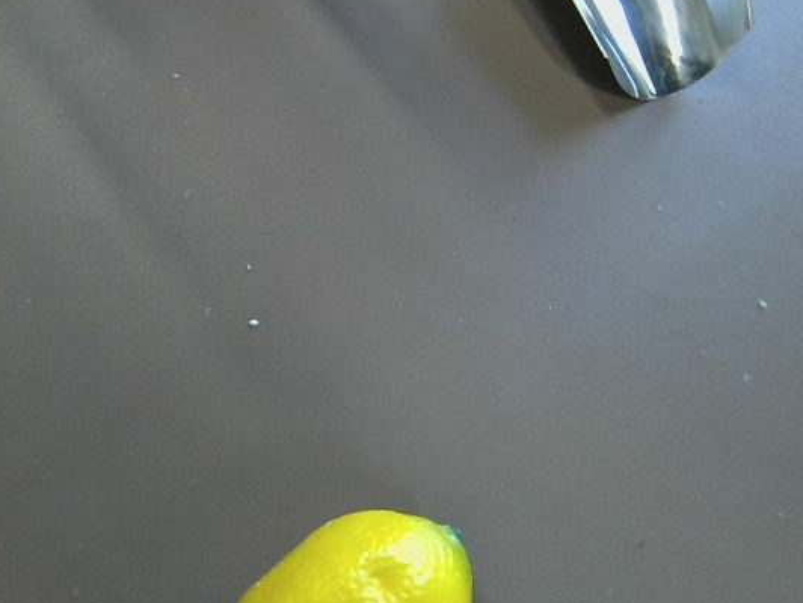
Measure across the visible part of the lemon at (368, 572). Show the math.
Actual size ≈ 6.6 cm
Edges: (266, 572), (471, 572)
Size in the image = 471 - 266 = 205 px
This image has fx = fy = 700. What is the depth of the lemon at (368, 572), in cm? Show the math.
Depth = focal length × actual size / size in the image = 700 × 6.6 / 205 = 22.5 cm
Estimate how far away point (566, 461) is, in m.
0.271
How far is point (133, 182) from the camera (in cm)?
30.3
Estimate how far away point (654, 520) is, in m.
0.265
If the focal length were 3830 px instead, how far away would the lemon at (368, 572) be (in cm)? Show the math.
Depth = focal length × actual size / size in the image = 3830 × 6.6 / 205 = 123.3 cm
